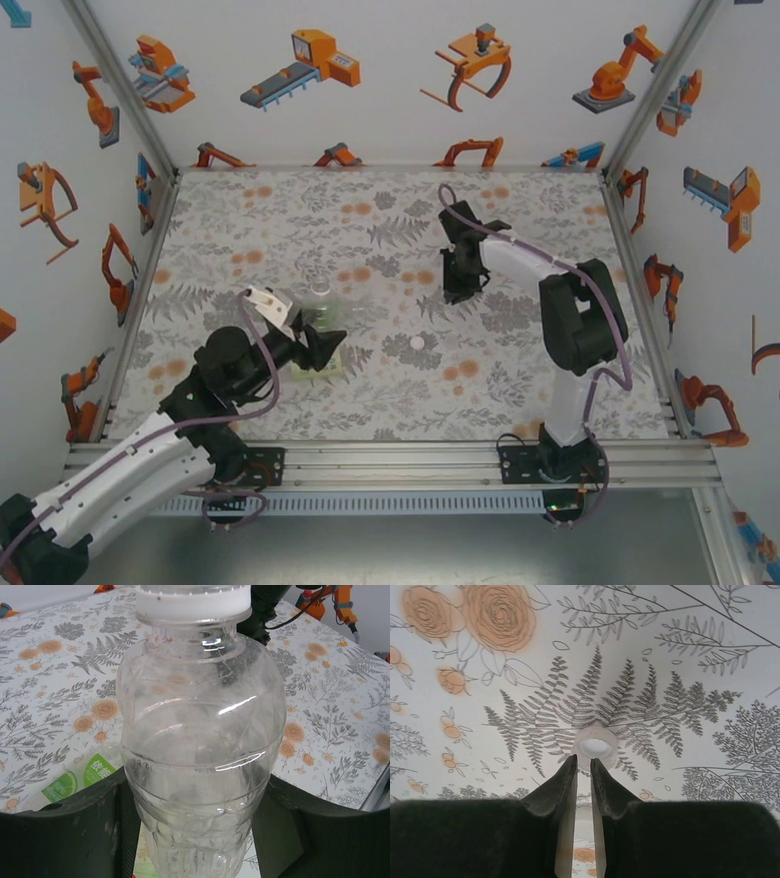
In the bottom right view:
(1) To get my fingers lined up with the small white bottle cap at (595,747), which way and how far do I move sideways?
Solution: 0.008 metres to the right.
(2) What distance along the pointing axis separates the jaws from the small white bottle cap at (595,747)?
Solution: Approx. 0.016 metres.
